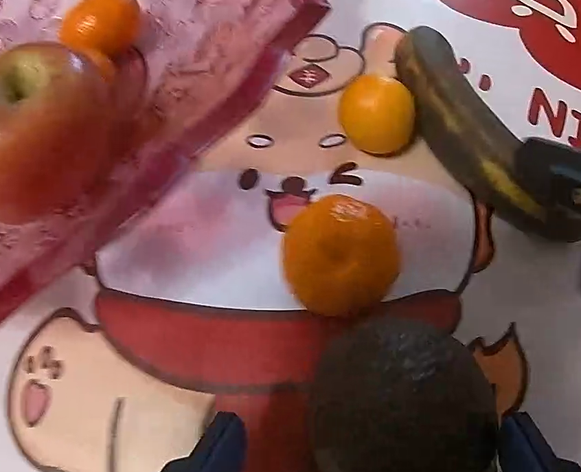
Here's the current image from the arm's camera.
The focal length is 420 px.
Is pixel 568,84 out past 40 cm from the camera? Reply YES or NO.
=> NO
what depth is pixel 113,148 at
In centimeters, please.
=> The camera is separated from pixel 113,148 by 15.2 cm.
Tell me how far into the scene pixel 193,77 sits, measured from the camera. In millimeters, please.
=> Measured from the camera, pixel 193,77 is 180 mm away.
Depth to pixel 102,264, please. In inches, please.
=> Measured from the camera, pixel 102,264 is 6.5 in away.
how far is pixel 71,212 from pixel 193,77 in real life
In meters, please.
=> Pixel 193,77 and pixel 71,212 sit about 0.080 m from each other.
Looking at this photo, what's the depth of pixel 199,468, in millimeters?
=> Seen from the camera, pixel 199,468 lies at a depth of 85 mm.
